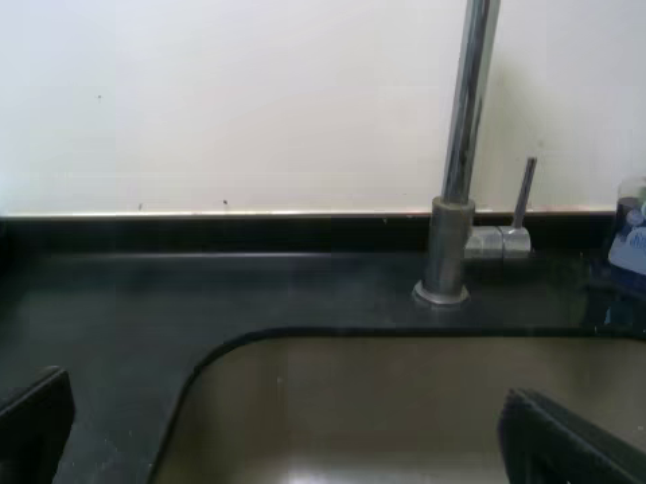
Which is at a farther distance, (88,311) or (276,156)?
(276,156)

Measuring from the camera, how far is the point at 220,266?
0.471m

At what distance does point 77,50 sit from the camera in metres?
0.411

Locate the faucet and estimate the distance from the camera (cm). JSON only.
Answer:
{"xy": [463, 149], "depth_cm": 36.7}

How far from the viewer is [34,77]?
42.1 cm

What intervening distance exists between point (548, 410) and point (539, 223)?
466 mm

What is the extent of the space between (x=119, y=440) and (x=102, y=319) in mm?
145

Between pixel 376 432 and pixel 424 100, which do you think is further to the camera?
pixel 424 100

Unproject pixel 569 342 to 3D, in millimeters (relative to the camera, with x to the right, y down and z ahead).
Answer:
(204, 84, 382)

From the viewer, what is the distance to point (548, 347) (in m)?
0.375

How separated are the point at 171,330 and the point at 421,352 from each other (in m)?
0.212

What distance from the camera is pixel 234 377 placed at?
327 millimetres

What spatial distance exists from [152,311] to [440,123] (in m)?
0.336

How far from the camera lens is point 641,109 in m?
0.469

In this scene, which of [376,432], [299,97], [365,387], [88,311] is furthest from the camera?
[299,97]

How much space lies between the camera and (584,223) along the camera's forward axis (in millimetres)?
508

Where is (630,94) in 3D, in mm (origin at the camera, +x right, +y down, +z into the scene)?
(303, -146, 463)

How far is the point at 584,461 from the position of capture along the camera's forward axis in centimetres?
7.5
